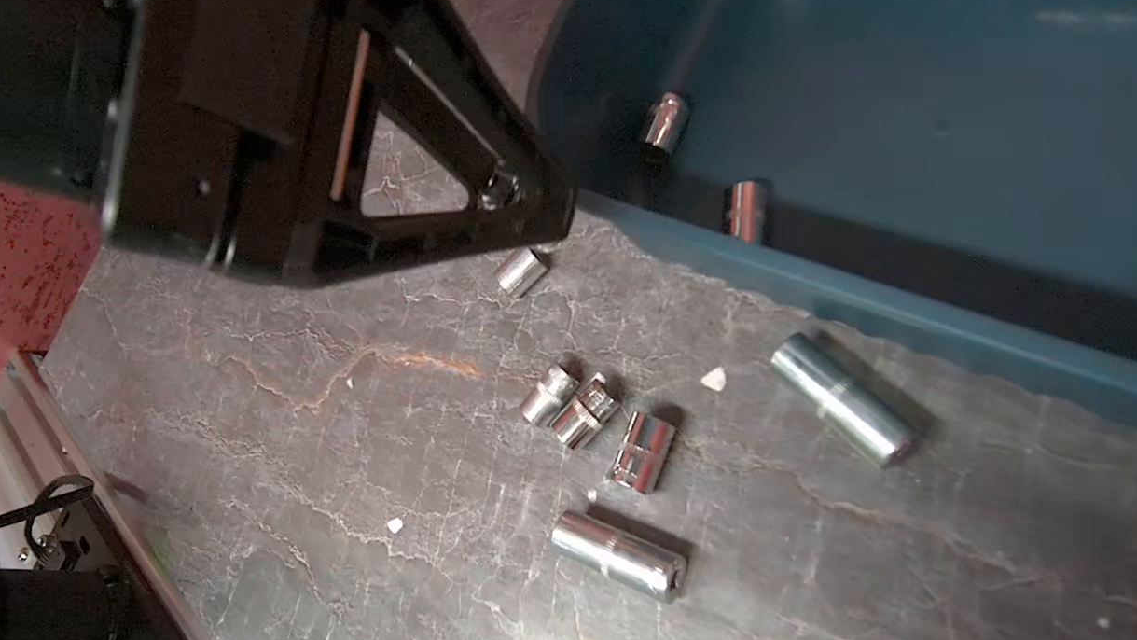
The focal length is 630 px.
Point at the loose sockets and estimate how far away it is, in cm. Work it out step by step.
Location: (620, 555)
Endpoints: (554, 525), (681, 582)
Apparent size = sqrt((681 - 554)^2 + (582 - 525)^2) = 139 px
True size ≈ 5.0 cm
Distance = focal length * true size / apparent size = 630 * 5.0 / 139 = 22.7 cm
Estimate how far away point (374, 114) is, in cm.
12.4
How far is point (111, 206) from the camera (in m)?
0.092
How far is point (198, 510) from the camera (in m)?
0.372
